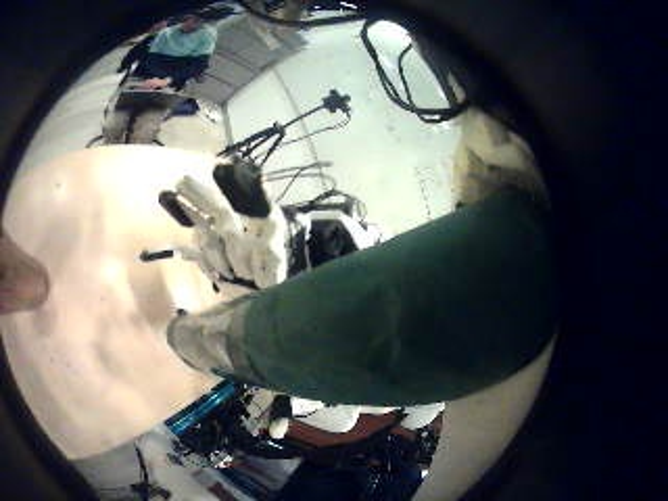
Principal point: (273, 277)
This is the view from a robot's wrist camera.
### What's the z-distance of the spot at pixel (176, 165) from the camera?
The spot at pixel (176, 165) lies at roughly 36.8 centimeters from the camera.

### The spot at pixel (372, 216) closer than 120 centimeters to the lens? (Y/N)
Y

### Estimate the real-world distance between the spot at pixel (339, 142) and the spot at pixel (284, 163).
Taking depth into account, the spot at pixel (339, 142) and the spot at pixel (284, 163) are 46.8 centimeters apart.

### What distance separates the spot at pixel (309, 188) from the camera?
Seen from the camera, the spot at pixel (309, 188) lies at a depth of 105.5 centimeters.

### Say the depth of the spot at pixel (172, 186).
The camera is separated from the spot at pixel (172, 186) by 36.4 centimeters.

